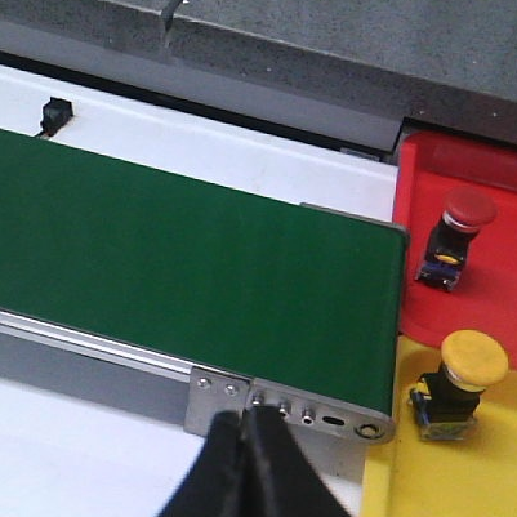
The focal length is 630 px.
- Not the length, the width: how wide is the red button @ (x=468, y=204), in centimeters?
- Around 3.6 cm.
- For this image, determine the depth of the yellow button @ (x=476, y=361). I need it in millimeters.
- Around 359 mm.
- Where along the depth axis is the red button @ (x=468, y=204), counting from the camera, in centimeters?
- Around 45.2 cm.
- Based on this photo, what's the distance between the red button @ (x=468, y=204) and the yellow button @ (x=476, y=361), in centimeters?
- Around 14.0 cm.
